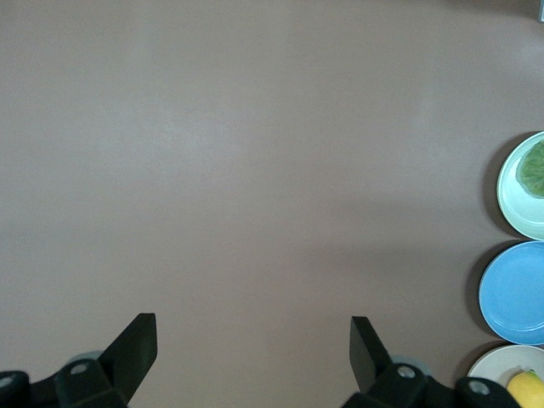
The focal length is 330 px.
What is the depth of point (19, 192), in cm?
61.2
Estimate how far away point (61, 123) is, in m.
0.598
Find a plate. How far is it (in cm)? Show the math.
Position in the image: (512, 280)
Edge pixels: (511, 247), (511, 342)
Size in pixels = 342 - 247 = 95 px
Physical size ≈ 18.3 cm
Distance = focal length · physical size / size in pixels = 330 · 18.3 / 95 = 63.6 cm
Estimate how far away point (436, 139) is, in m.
0.593
